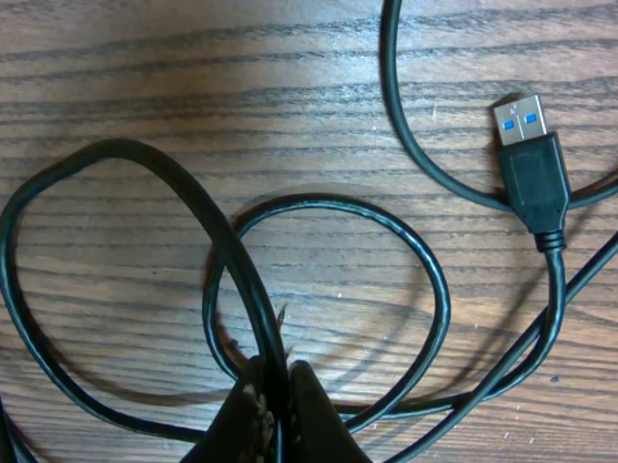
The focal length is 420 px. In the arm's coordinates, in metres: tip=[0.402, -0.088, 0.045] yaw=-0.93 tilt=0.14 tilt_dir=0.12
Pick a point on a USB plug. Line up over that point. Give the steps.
USB plug: at (532, 165)
Spot straight below the gripper: (272, 281)
Error right in the image ≈ 0.078 m
Error up in the image ≈ 0.041 m
Image right, in the arm's axes = (cos(yaw), sin(yaw)) = (cos(-0.93), sin(-0.93)) = (0.598, -0.802)
Image up, in the arm's axes = (-sin(yaw), cos(yaw)) = (0.802, 0.598)
Move = error right × image right + error up × image up = 0.078 × (0.598, -0.802) + 0.041 × (0.802, 0.598) = (0.080, -0.038) m
Target = tip + move = (0.402, -0.088) + (0.080, -0.038) = (0.482, -0.126) m
Length of the move = √(0.080² + (-0.038)²) = 0.089 m
Lined up already (within 0.02 m)? 0.089 ≥ 0.02, so no
